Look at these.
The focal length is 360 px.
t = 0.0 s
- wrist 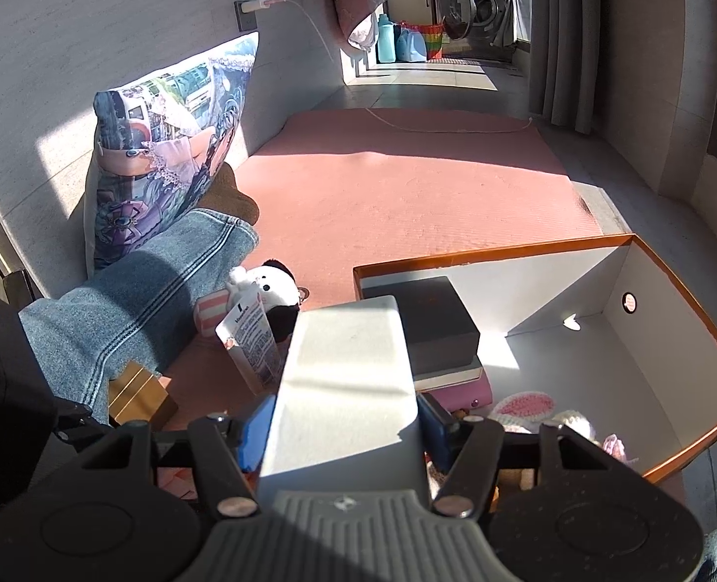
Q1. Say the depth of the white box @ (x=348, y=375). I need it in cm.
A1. About 13.1 centimeters

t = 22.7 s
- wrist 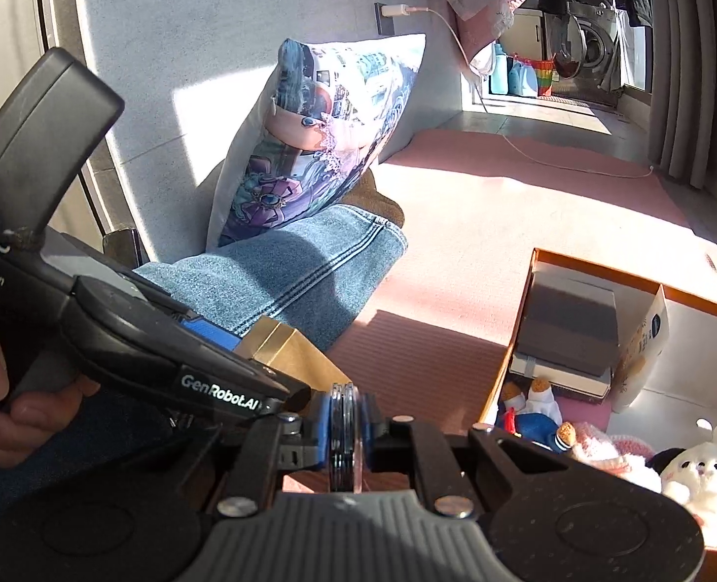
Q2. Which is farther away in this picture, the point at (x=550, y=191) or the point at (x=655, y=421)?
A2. The point at (x=550, y=191)

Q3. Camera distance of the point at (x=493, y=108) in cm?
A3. About 161.0 centimeters

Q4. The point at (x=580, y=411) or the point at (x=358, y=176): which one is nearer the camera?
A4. The point at (x=580, y=411)

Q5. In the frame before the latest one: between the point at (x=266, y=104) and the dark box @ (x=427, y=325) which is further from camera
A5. The point at (x=266, y=104)

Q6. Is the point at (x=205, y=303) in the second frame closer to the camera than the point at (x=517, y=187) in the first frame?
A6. Yes

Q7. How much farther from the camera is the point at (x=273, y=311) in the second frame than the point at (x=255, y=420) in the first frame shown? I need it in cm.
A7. 20.0 centimeters

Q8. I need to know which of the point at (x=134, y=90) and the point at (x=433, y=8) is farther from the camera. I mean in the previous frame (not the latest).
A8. The point at (x=433, y=8)

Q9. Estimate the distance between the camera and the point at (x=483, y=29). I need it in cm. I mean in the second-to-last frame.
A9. About 220.5 centimeters

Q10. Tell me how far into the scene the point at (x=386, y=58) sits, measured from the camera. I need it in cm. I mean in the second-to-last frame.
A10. About 215.1 centimeters

